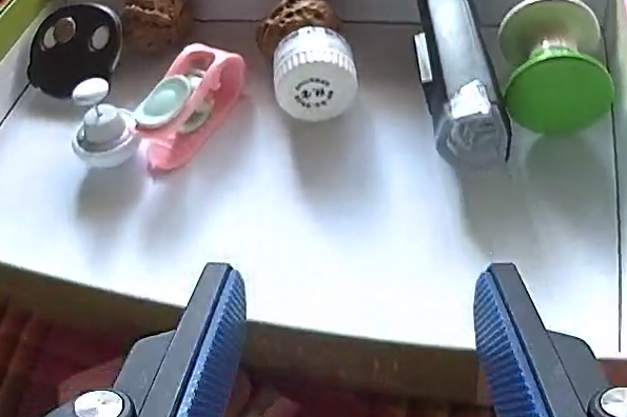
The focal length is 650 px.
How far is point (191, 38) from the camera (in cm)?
26.2
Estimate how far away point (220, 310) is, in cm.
10.4
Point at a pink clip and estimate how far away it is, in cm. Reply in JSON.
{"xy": [191, 107], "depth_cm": 20.9}
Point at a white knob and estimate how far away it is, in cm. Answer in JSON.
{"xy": [103, 139], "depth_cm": 20.9}
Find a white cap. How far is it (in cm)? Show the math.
Position in the image: (314, 76)
Opposite edges: (307, 25), (321, 121)
Span in the image = sqrt((321 - 307)^2 + (121 - 25)^2) = 97 px
Physical span ≈ 3.2 cm
Depth = focal length * physical span / span in the image = 650 * 3.2 / 97 = 21.4 cm
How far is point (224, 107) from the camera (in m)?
0.228
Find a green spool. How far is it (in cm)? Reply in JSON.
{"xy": [554, 71], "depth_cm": 18.1}
